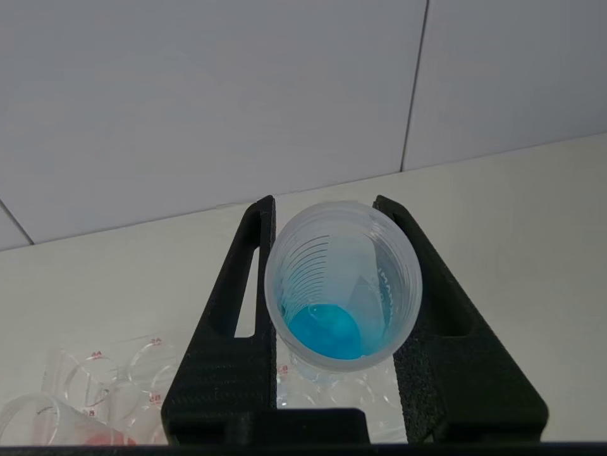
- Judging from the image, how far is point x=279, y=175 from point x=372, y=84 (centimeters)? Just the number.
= 13
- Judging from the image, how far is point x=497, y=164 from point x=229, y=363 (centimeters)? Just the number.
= 48
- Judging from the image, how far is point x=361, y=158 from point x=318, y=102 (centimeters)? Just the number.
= 9
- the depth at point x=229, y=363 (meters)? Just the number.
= 0.07
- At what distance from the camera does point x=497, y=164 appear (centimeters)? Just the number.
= 48
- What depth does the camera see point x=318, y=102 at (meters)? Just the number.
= 0.38
